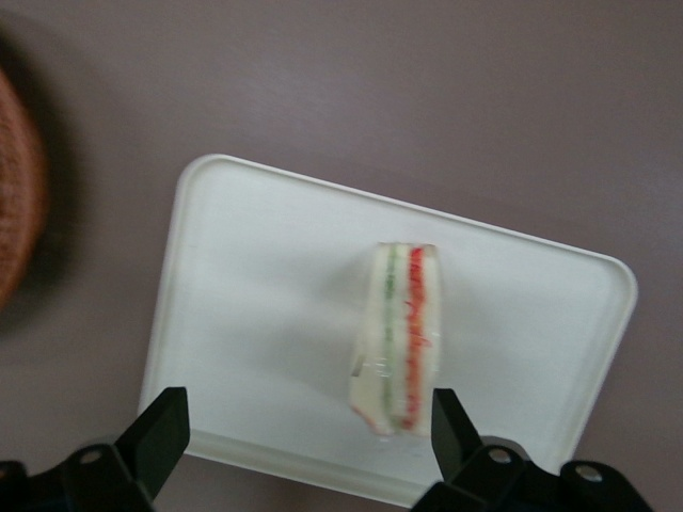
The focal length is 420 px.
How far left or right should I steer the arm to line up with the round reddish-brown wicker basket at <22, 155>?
left 203 millimetres
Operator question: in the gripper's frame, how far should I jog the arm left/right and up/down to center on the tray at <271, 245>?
left 47 millimetres, then up 35 millimetres
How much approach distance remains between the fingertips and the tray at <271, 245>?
around 188 millimetres
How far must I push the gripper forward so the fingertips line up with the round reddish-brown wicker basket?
around 133 millimetres
